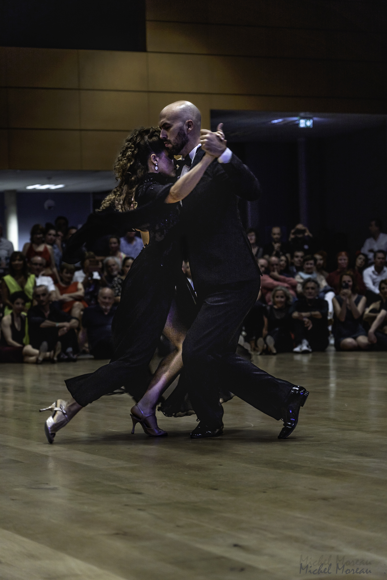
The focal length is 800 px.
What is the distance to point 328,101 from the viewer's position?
557 inches

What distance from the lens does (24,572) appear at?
1990 mm

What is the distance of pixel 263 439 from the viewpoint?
12.7ft

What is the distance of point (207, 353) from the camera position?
3795mm

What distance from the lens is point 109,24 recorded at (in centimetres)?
1315

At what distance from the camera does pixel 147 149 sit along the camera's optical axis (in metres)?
4.01

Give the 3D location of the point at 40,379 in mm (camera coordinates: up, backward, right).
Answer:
(-828, -7383, -1411)

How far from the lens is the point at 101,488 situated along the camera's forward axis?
9.43ft

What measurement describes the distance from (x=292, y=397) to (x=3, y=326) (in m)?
6.40

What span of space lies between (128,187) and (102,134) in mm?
9420

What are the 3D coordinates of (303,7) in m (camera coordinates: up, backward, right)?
(4.90, -13.84, 1.90)

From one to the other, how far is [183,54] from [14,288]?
564 cm

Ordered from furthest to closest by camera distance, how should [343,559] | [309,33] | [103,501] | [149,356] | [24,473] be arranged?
[309,33] > [149,356] > [24,473] > [103,501] > [343,559]

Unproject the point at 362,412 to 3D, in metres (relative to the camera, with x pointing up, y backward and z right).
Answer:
(-0.73, -4.75, 1.00)

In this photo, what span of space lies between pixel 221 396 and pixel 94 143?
9660 millimetres

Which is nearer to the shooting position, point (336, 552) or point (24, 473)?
point (336, 552)

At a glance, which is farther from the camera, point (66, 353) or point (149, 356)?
point (66, 353)

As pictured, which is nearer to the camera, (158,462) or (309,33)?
(158,462)

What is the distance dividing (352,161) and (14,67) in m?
7.17

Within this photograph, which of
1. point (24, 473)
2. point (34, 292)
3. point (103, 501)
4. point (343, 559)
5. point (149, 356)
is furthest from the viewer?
point (34, 292)

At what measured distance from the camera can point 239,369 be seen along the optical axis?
3.86m

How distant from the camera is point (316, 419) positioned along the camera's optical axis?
454 centimetres

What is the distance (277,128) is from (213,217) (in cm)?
1200
